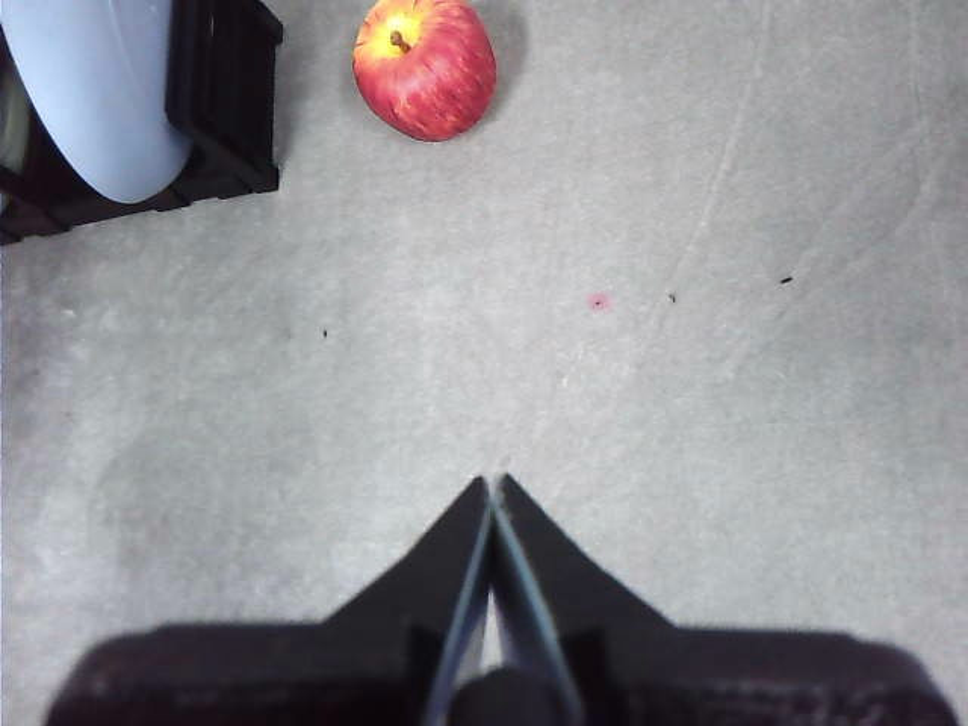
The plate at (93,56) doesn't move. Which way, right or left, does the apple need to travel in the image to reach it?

Left.

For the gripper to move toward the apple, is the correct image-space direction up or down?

Up.

